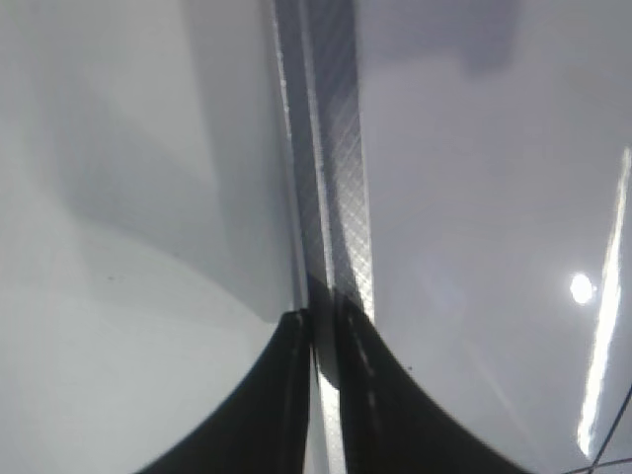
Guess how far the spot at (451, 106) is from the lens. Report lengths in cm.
Around 15 cm.
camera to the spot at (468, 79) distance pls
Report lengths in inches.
Around 6 in.
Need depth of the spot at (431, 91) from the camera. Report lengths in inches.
Around 6 in.
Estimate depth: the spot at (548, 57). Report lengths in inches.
Around 6 in.
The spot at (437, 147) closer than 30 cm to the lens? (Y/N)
Y.
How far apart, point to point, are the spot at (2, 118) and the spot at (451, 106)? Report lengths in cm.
Around 13 cm.
